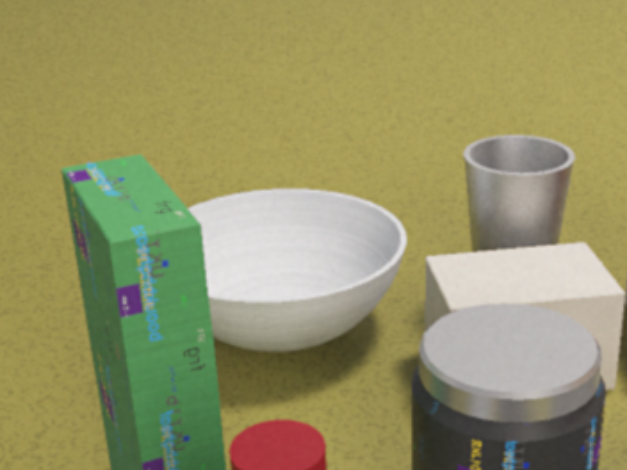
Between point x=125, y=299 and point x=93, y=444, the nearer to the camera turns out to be point x=125, y=299.
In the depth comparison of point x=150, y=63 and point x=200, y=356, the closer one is point x=200, y=356.
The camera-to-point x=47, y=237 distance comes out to 0.815 m.
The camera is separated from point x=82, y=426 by 0.591 m.
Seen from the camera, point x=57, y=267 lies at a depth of 0.768 m.
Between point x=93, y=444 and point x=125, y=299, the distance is 0.178 m.
